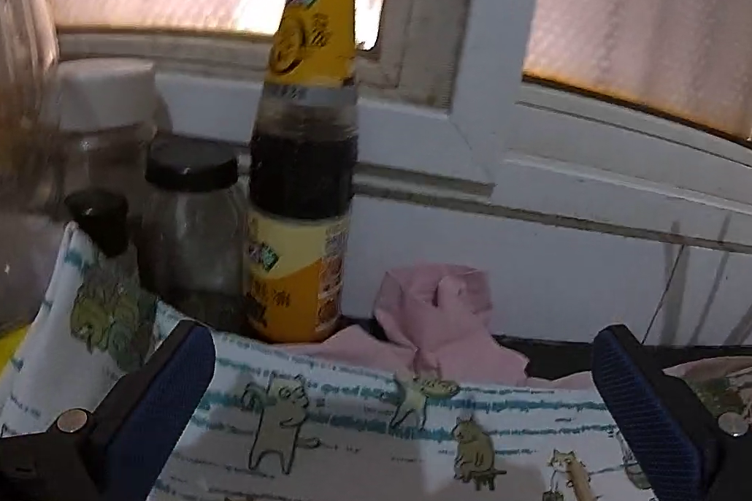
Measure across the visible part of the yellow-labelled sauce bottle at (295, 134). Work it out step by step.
True size ≈ 5.5 cm
Opposite edges: (252, 133), (358, 136)
Apparent size = √((358 - 252)² + (136 - 133)²) = 106 px
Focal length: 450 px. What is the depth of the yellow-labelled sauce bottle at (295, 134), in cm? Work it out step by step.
Depth = focal length × true size / apparent size = 450 × 5.5 / 106 = 23.3 cm
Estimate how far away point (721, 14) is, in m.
0.317
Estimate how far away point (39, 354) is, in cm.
11.2
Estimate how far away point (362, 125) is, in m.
0.274
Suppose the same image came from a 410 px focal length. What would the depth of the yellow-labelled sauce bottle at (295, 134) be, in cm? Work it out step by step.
Depth = focal length × true size / apparent size = 410 × 5.5 / 106 = 21.3 cm
